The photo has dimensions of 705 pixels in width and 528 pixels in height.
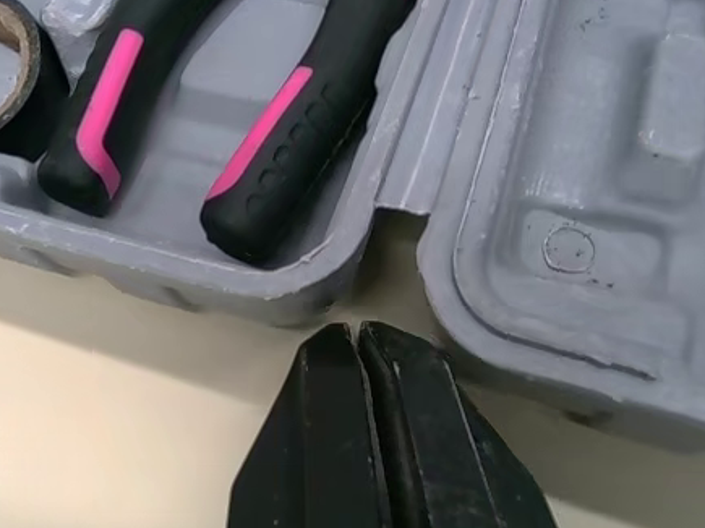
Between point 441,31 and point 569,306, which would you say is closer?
point 569,306

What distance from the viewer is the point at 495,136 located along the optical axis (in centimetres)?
9.4

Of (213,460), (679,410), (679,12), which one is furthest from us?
(679,12)

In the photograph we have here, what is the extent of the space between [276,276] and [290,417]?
20 mm

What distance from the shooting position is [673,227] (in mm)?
97

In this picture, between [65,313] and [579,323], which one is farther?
[65,313]

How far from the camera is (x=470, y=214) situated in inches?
3.50

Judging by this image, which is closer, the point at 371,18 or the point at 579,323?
the point at 579,323

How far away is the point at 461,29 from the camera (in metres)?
0.105

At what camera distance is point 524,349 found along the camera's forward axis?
0.080m

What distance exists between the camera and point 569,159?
10.2 centimetres

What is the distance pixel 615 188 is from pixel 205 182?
6.8 centimetres

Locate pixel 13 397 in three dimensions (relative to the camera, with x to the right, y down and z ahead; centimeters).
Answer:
(-5.6, 2.2, 10.0)

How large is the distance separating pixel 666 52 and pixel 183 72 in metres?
0.084

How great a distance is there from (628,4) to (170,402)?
0.339 feet

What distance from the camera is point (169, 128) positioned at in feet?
0.382

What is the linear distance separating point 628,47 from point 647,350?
59mm

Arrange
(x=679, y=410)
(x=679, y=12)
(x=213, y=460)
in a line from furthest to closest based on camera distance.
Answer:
(x=679, y=12), (x=213, y=460), (x=679, y=410)

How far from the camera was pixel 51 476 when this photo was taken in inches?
3.70

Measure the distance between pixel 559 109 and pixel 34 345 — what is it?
95mm

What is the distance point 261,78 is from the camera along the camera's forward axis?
0.118m

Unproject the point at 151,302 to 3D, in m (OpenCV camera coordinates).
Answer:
(-0.034, 0.006, 0.105)

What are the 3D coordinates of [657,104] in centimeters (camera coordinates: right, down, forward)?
(4.8, -2.5, 10.4)
